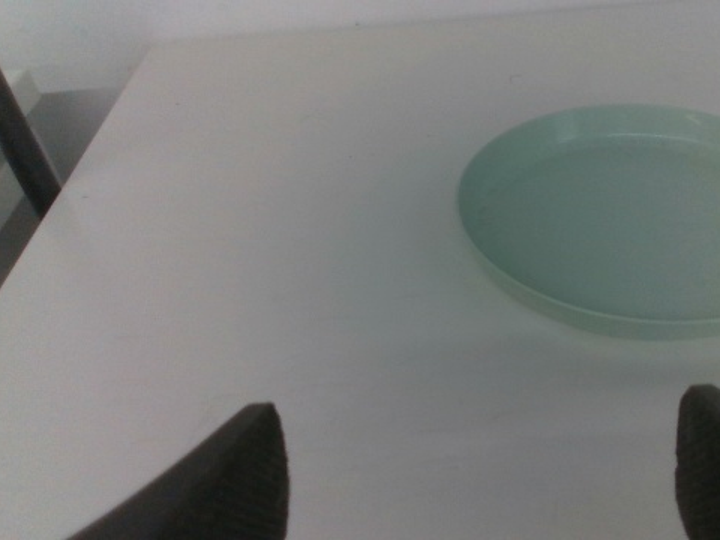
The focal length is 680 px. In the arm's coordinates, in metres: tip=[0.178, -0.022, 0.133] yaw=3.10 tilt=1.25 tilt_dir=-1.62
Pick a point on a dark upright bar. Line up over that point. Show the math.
Dark upright bar: at (14, 135)
Going straight down, the gripper lands: below the picture
Error right in the picture ≈ -0.254 m
Error up in the picture ≈ 0.275 m
Picture right, in the arm's axes = (cos(yaw), sin(yaw)) = (cos(3.10), sin(3.10)) = (-0.999, 0.042)
Picture up, in the arm's axes = (-sin(yaw), cos(yaw)) = (-0.042, -0.999)
Move = error right * picture right + error up * picture up = -0.254 * (-0.999, 0.042) + 0.275 * (-0.042, -0.999) = (0.242, -0.285) m
New position = tip + move = (0.178, -0.022) + (0.242, -0.285) = (0.420, -0.307) m
Length of the move = sqrt(0.242^2 + (-0.285)^2) = 0.374 m
Lined up to begin with (within 0.02 m)? 0.374 >= 0.02, so no
